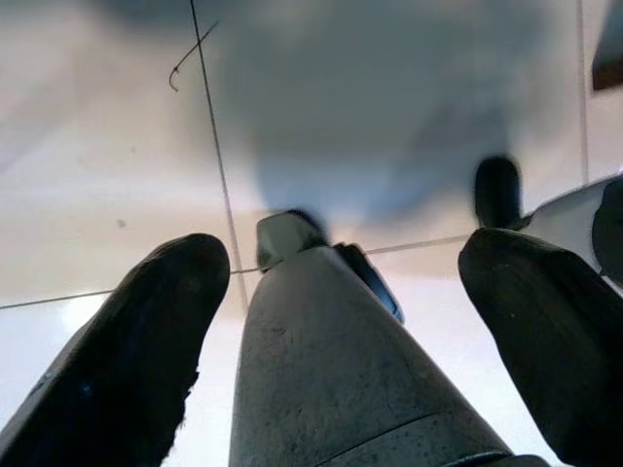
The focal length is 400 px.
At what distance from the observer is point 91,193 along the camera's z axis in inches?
21.97

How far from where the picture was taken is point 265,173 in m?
0.579

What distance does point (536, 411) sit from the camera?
7.6 cm

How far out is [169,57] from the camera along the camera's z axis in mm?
539

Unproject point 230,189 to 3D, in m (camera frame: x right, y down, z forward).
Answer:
(-0.124, -0.063, 0.580)

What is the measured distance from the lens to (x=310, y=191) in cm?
58.2

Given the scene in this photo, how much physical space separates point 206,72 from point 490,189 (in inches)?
17.48

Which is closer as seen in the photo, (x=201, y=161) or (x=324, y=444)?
(x=324, y=444)

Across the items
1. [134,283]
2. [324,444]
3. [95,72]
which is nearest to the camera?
[134,283]

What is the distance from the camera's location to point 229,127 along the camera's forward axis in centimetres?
57.0

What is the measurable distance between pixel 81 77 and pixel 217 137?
0.198 m

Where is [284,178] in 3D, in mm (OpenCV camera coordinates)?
(-44, -79, 580)

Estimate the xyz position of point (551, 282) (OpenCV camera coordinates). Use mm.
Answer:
(43, 9, 72)

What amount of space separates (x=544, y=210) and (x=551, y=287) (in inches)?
14.89

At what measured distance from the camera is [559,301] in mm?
70

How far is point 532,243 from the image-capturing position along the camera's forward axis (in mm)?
85

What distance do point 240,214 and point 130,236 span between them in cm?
15.9

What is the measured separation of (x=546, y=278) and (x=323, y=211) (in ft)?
1.683

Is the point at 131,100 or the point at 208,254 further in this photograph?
the point at 131,100

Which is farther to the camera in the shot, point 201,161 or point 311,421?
point 201,161

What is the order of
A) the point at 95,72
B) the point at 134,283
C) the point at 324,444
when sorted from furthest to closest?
the point at 95,72, the point at 324,444, the point at 134,283

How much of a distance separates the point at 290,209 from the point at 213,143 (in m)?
0.145

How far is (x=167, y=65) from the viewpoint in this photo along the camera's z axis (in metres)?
0.539
